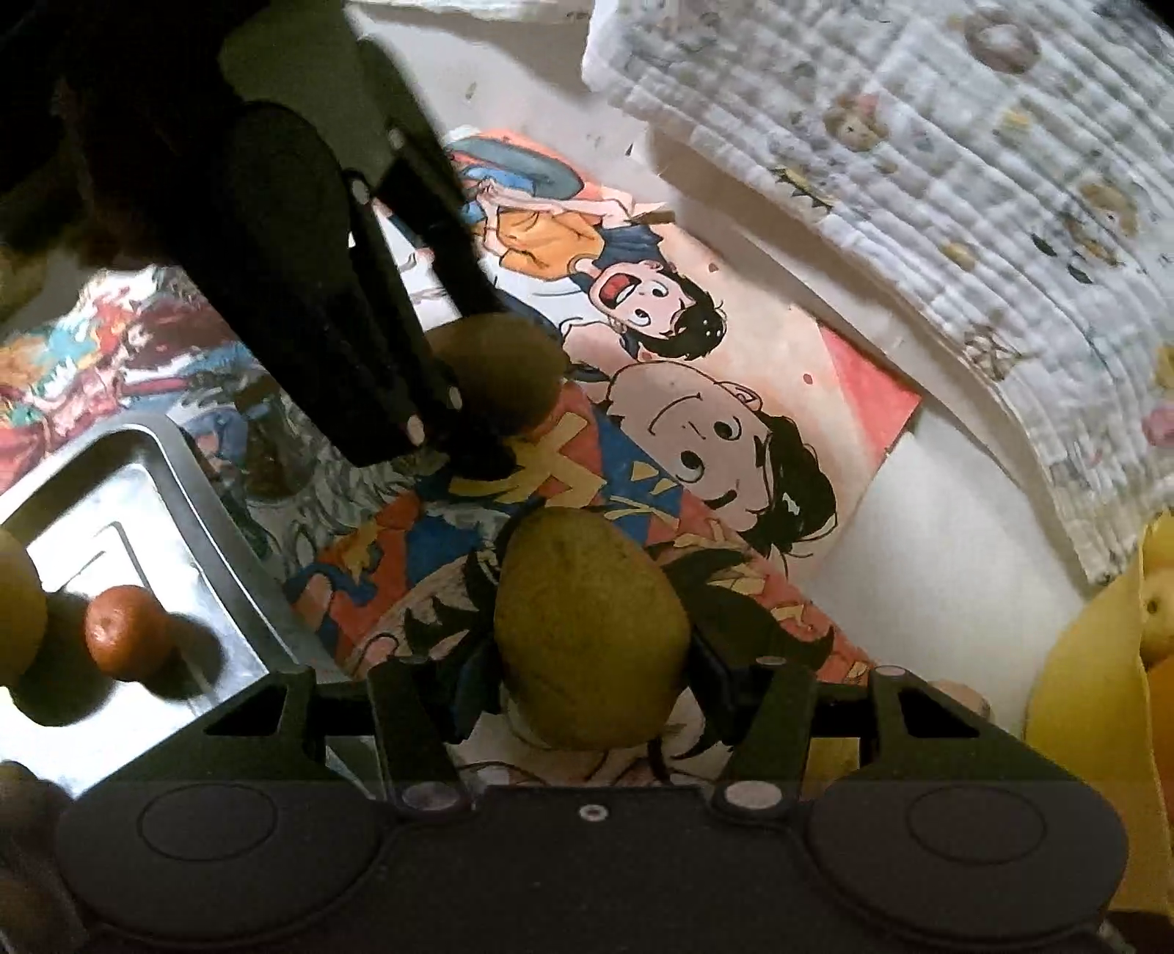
Query: If a finger tracing straight across the picture must touch the brown fruit at [136, 624] before the yellow fruit at [588, 621], does it start from the right or left?
Result: left
Query: Someone named the side of the yellow fruit at [588, 621] that the brown fruit at [136, 624] is on and got it right. Which side did they name, right or left?
Result: left
